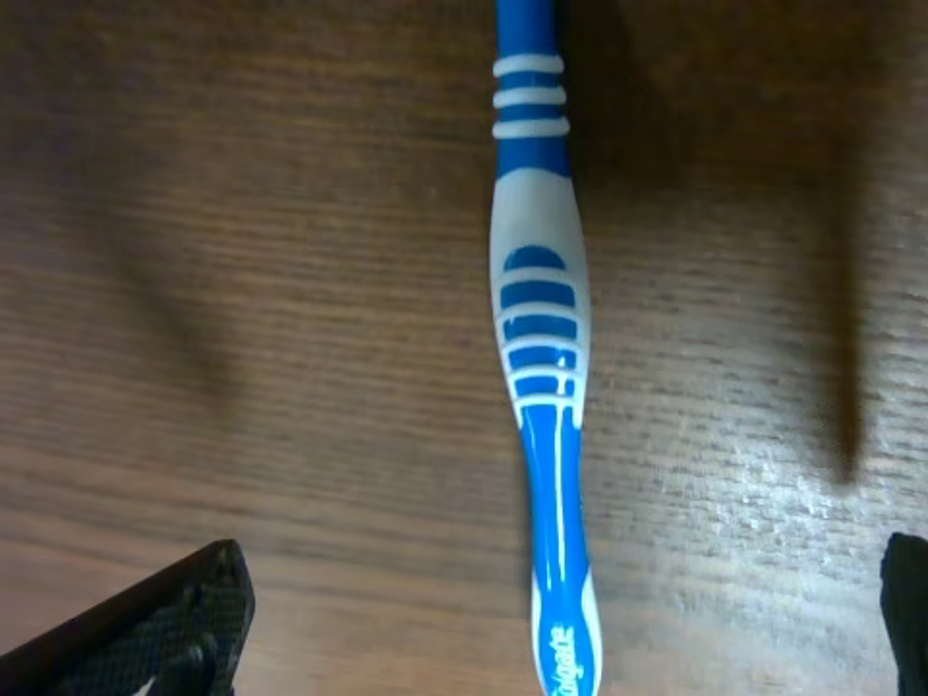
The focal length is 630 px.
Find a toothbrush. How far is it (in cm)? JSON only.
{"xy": [540, 277], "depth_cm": 7.9}
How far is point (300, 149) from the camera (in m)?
0.089
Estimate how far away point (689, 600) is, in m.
0.121
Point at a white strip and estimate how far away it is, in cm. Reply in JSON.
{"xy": [530, 60], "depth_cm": 7.4}
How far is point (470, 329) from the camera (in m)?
0.099
